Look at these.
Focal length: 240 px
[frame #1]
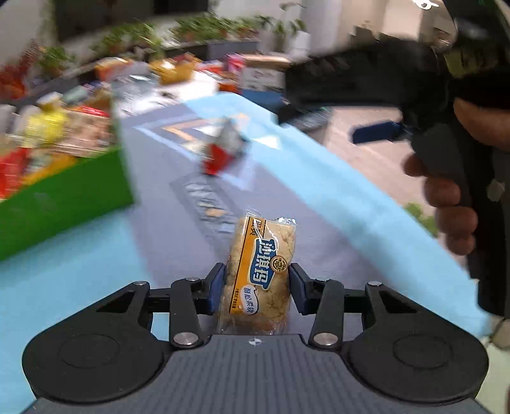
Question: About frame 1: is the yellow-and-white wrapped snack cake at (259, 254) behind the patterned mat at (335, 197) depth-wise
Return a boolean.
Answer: False

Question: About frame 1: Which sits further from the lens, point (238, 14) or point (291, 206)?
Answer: It's point (238, 14).

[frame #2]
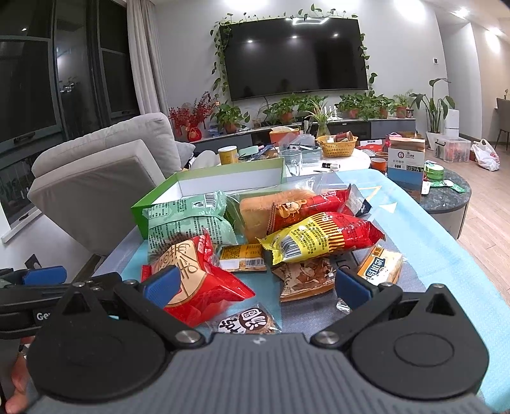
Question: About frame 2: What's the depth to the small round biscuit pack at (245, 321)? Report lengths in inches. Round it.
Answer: The camera is 8 inches from the small round biscuit pack at (245, 321).

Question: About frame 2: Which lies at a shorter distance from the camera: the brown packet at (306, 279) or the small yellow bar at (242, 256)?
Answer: The nearer one is the brown packet.

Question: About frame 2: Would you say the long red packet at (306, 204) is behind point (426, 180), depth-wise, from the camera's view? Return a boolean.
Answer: False

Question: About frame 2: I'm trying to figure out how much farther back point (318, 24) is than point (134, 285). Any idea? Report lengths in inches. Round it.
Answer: 73 inches, approximately.

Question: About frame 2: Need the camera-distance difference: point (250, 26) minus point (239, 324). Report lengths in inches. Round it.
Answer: 70 inches behind.

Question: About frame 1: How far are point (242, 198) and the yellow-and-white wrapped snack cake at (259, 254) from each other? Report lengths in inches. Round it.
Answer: Best guess: 4 inches.

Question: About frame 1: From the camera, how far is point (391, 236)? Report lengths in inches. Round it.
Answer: Looks like 9 inches.

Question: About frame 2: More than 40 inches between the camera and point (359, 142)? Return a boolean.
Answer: True

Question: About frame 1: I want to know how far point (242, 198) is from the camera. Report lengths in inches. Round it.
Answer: Estimated at 10 inches.

